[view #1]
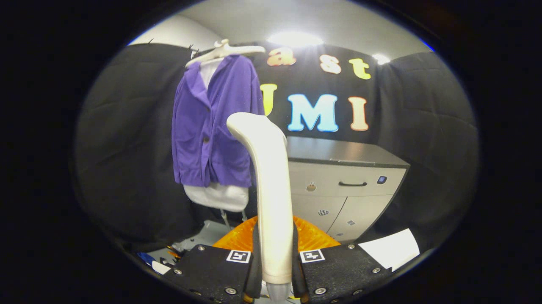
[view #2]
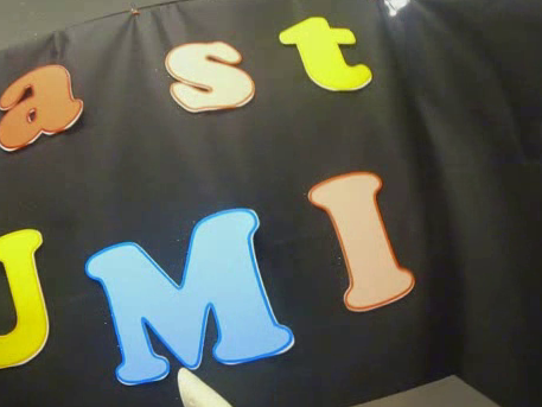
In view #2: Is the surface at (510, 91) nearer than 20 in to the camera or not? no
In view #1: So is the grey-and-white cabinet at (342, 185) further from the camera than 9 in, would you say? yes
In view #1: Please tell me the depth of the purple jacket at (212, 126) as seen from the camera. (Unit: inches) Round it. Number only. 17
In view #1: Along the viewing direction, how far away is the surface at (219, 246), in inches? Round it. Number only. 3
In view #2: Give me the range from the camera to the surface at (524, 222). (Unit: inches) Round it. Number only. 26
